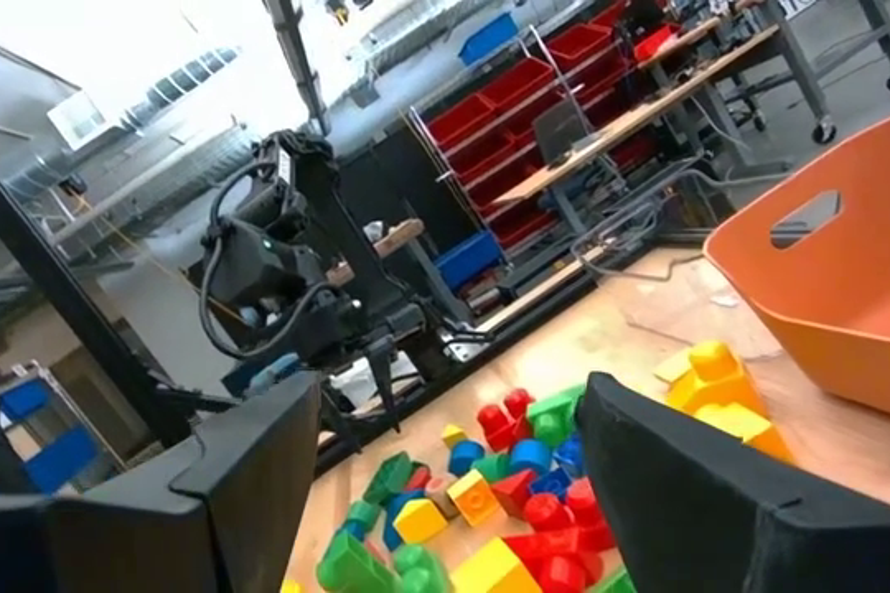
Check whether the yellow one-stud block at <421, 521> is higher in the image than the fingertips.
No.
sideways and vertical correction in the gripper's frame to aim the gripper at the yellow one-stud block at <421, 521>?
0.4cm to the right, 29.5cm down.
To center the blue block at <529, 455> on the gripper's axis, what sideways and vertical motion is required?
9.7cm to the right, 23.2cm down.
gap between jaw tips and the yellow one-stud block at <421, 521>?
About 40.5cm.
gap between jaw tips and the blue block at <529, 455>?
About 38.1cm.
